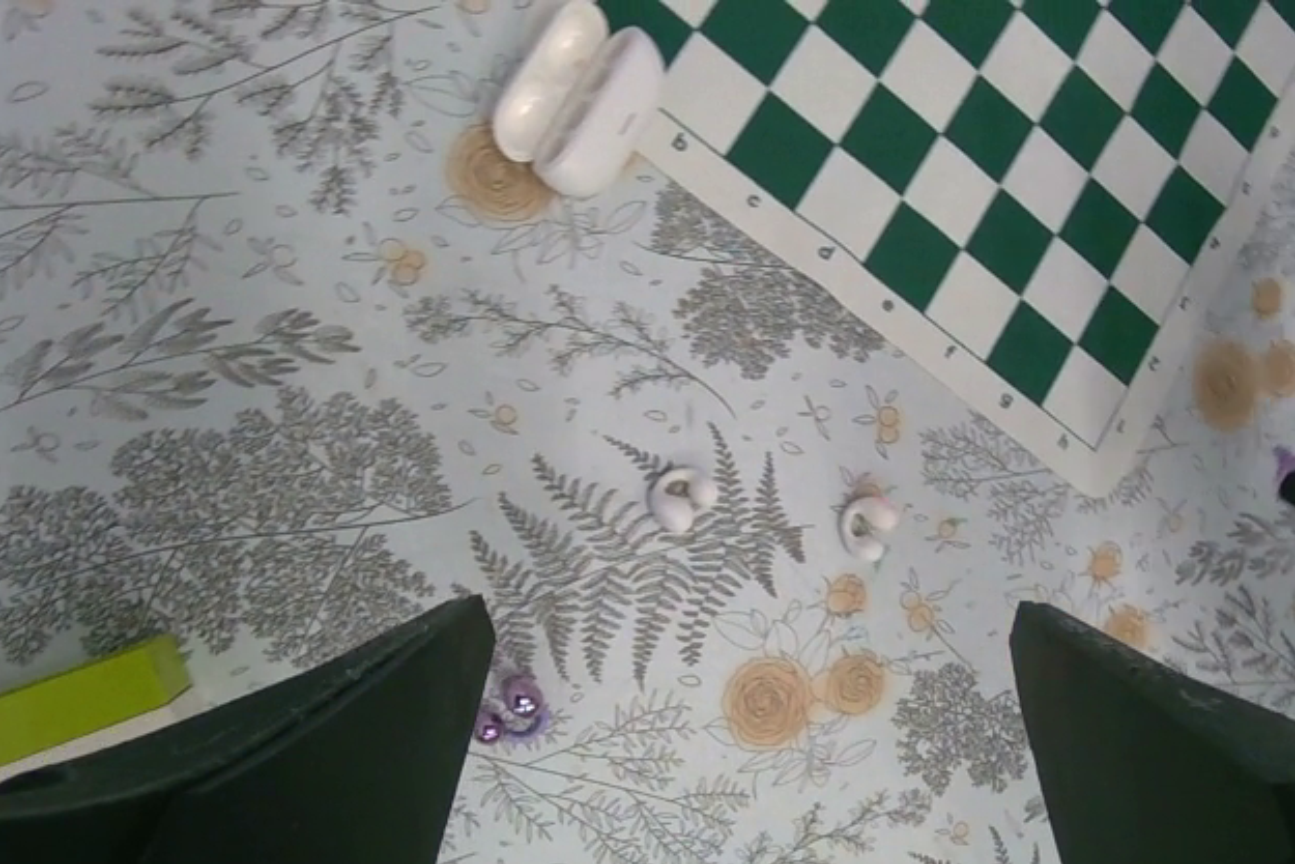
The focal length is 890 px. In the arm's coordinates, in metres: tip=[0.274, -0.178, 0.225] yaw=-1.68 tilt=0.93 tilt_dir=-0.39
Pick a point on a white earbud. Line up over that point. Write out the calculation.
White earbud: at (686, 492)
Where the gripper would land: (566, 559)
Offset right in the picture ≈ 0.047 m
Offset up in the picture ≈ 0.026 m
Picture right, in the arm's axes = (cos(yaw), sin(yaw)) = (cos(-1.68), sin(-1.68)) = (-0.109, -0.994)
Picture up, in the arm's axes = (-sin(yaw), cos(yaw)) = (0.994, -0.109)
Move = offset right * picture right + offset up * picture up = 0.047 * (-0.109, -0.994) + 0.026 * (0.994, -0.109) = (0.021, -0.050) m
Goal = tip + move = (0.274, -0.178) + (0.021, -0.050) = (0.295, -0.228) m
Distance to move = sqrt(0.021^2 + (-0.050)^2) = 0.054 m
Lined up to begin with (within 0.02 m)? 0.054 >= 0.02, so no
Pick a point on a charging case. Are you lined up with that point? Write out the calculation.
Charging case: at (577, 108)
Where the gripper would land: (566, 559)
Offset right in the picture ≈ 0.000 m
Offset up in the picture ≈ 0.166 m
Picture right, in the arm's axes = (cos(yaw), sin(yaw)) = (cos(-1.68), sin(-1.68)) = (-0.109, -0.994)
Picture up, in the arm's axes = (-sin(yaw), cos(yaw)) = (0.994, -0.109)
Move = offset right * picture right + offset up * picture up = 0.000 * (-0.109, -0.994) + 0.166 * (0.994, -0.109) = (0.165, -0.018) m
Goal = tip + move = (0.274, -0.178) + (0.165, -0.018) = (0.439, -0.196) m
Distance to move = sqrt(0.165^2 + (-0.018)^2) = 0.166 m
Lined up (within 0.02 m)? 0.166 >= 0.02, so no
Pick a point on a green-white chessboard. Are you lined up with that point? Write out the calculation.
Green-white chessboard: at (997, 160)
Where the gripper would land: (566, 559)
Offset right in the picture ≈ 0.194 m
Offset up in the picture ≈ 0.180 m
Picture right, in the arm's axes = (cos(yaw), sin(yaw)) = (cos(-1.68), sin(-1.68)) = (-0.109, -0.994)
Picture up, in the arm's axes = (-sin(yaw), cos(yaw)) = (0.994, -0.109)
Move = offset right * picture right + offset up * picture up = 0.194 * (-0.109, -0.994) + 0.180 * (0.994, -0.109) = (0.158, -0.212) m
Goal = tip + move = (0.274, -0.178) + (0.158, -0.212) = (0.432, -0.390) m
Distance to move = sqrt(0.158^2 + (-0.212)^2) = 0.264 m
Lined up (within 0.02 m)? 0.264 >= 0.02, so no
